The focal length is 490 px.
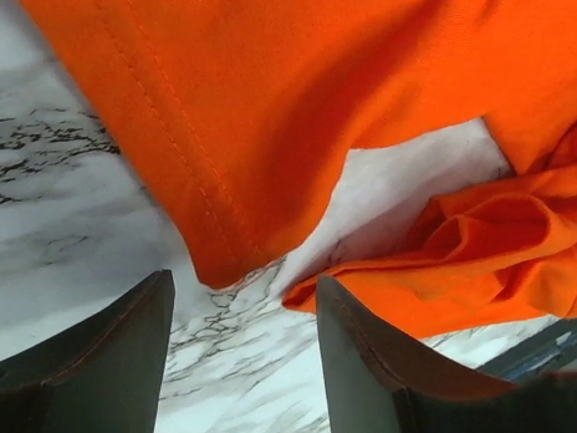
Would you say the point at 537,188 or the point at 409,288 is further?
the point at 537,188

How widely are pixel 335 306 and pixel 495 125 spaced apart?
10.5 cm

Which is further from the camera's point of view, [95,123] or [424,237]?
[424,237]

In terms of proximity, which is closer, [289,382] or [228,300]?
[228,300]

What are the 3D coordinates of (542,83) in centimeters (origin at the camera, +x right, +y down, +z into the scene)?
(8.7, -4.5, 17.1)

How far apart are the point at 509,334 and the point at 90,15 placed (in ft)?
1.146

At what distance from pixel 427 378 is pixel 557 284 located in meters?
0.200

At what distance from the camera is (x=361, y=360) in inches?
3.23

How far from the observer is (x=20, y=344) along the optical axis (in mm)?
141

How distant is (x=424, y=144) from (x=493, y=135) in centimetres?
3.3

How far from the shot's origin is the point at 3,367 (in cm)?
7.5

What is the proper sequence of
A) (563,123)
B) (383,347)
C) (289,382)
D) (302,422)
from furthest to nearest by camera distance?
(302,422) > (289,382) > (563,123) > (383,347)

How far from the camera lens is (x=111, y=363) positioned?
8.5 cm

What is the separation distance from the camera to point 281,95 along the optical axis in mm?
122

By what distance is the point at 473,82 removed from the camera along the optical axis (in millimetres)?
144

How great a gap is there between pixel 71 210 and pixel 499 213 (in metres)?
0.137

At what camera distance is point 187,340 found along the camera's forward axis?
0.587ft

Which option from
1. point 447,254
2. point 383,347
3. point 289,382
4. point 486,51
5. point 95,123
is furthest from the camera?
point 289,382

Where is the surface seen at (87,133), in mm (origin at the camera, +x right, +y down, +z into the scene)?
(-47, -19, 111)

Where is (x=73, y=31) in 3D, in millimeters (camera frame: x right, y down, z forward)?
(-41, -36, 92)

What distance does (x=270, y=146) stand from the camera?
131 millimetres

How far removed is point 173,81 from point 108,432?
0.237 feet

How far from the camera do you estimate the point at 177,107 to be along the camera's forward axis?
111mm
